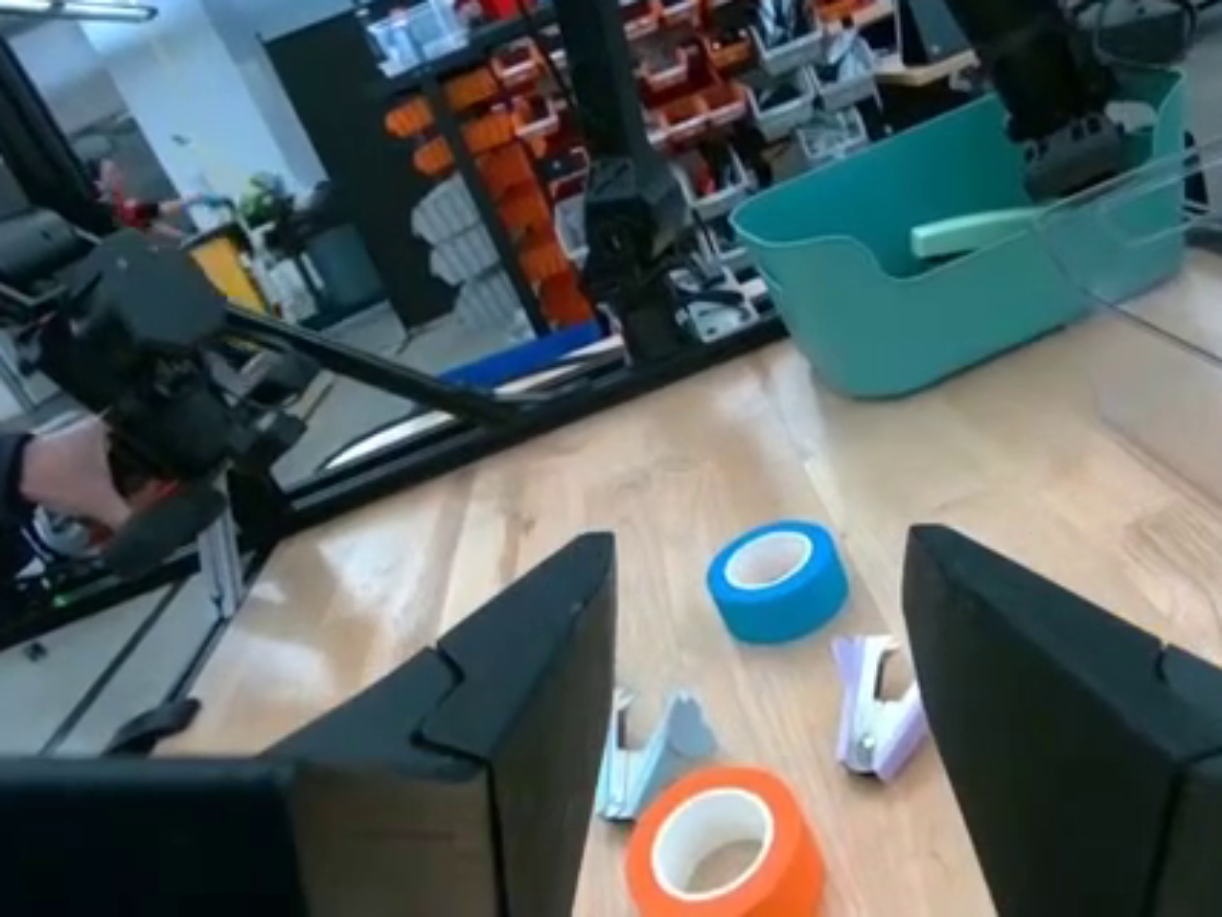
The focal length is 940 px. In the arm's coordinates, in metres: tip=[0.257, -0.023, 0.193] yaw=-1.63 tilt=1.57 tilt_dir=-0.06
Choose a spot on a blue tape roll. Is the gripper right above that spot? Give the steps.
Blue tape roll: at (774, 570)
Where the gripper would land: below the picture
Gap right in the picture ≈ -0.028 m
Gap up in the picture ≈ 0.301 m
Picture right, in the arm's axes = (cos(yaw), sin(yaw)) = (cos(-1.63), sin(-1.63)) = (-0.059, -0.998)
Picture up, in the arm's axes = (-sin(yaw), cos(yaw)) = (0.998, -0.059)
Move = gap right * picture right + gap up * picture up = -0.028 * (-0.059, -0.998) + 0.301 * (0.998, -0.059) = (0.302, 0.010) m
Target = tip + move = (0.257, -0.023) + (0.302, 0.010) = (0.559, -0.013) m
Length of the move = sqrt(0.302^2 + 0.010^2) = 0.302 m
Lined up (within 0.02 m)? 0.302 >= 0.02, so no
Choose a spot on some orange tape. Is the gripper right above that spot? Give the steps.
Orange tape: at (726, 806)
Where the gripper would land: below the picture
Gap right in the picture ≈ -0.060 m
Gap up in the picture ≈ 0.157 m
Picture right, in the arm's axes = (cos(yaw), sin(yaw)) = (cos(-1.63), sin(-1.63)) = (-0.059, -0.998)
Picture up, in the arm's axes = (-sin(yaw), cos(yaw)) = (0.998, -0.059)
Move = gap right * picture right + gap up * picture up = -0.060 * (-0.059, -0.998) + 0.157 * (0.998, -0.059) = (0.160, 0.051) m
Target = tip + move = (0.257, -0.023) + (0.160, 0.051) = (0.417, 0.028) m
Length of the move = sqrt(0.160^2 + 0.051^2) = 0.168 m
Lined up (within 0.02 m)? 0.168 >= 0.02, so no
